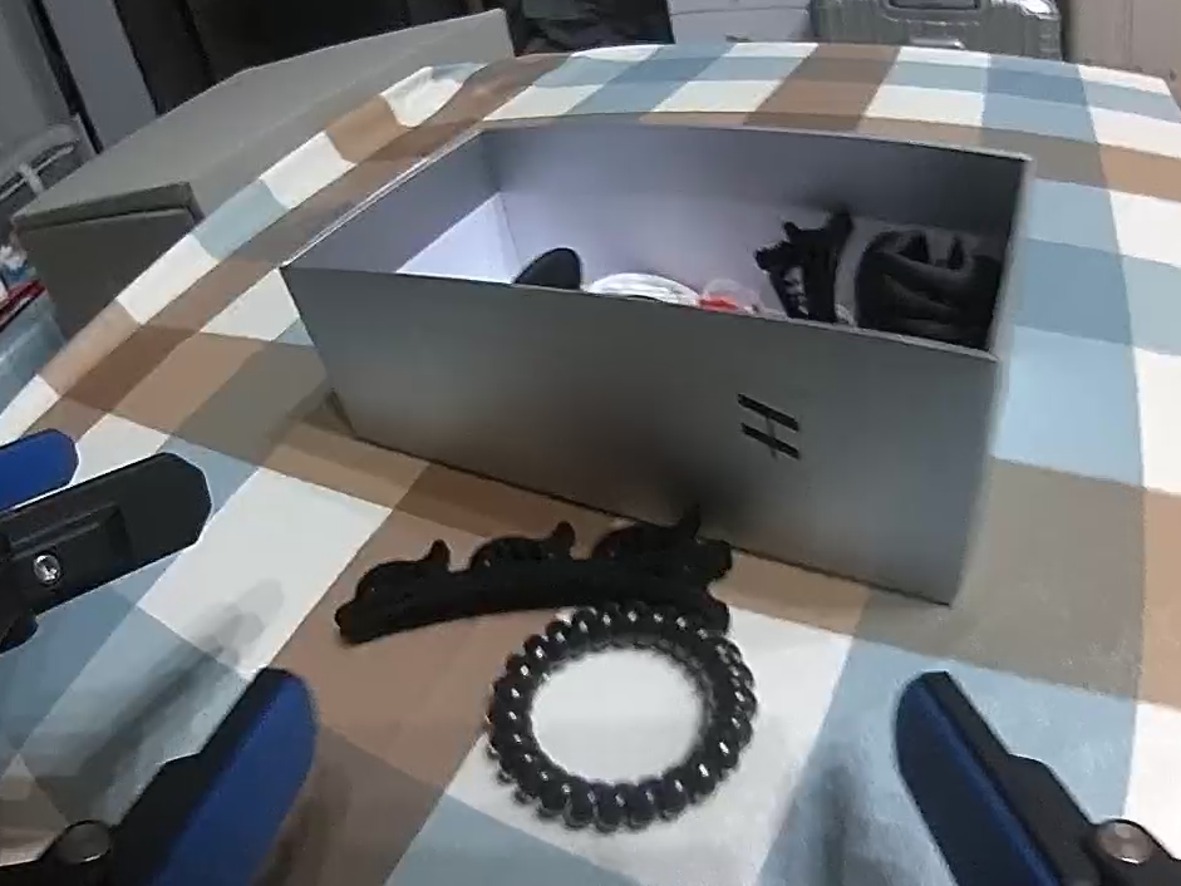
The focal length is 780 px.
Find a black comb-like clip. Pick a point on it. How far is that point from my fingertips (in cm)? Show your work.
Where the fingertips would meet: at (616, 674), depth ≈ 12.9 cm
Black comb-like clip: at (667, 566), depth ≈ 16.3 cm
Forward = object depth - fingertip depth = 16.3 - 12.9 = 3.4 cm
Right of the fingertips ≈ 1.1 cm
Down from the fingertips ≈ -1.4 cm
Straight-line distance = √(forward² + right² + down²) = √(3.4² + 1.1² + (-1.4)²) = 3.8 cm
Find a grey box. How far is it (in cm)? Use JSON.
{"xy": [827, 447], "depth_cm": 14.2}
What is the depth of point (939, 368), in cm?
11.9
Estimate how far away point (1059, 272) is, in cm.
23.5
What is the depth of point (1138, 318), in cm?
20.8
